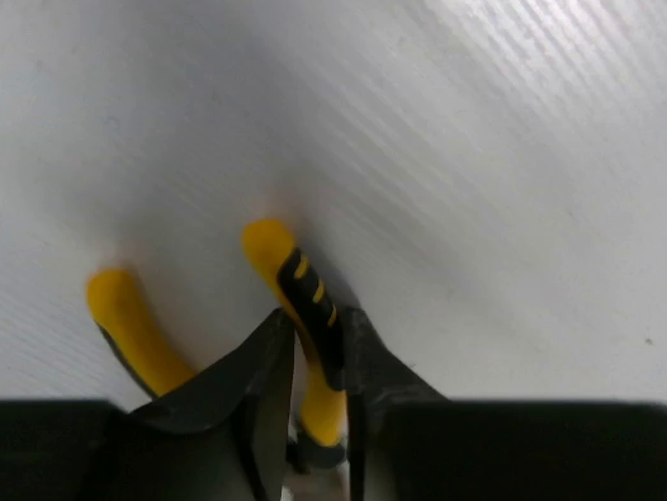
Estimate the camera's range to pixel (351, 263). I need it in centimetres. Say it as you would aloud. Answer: fourteen centimetres
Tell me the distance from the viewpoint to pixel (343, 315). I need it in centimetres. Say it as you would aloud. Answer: fourteen centimetres
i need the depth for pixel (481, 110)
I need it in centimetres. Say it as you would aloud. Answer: twelve centimetres
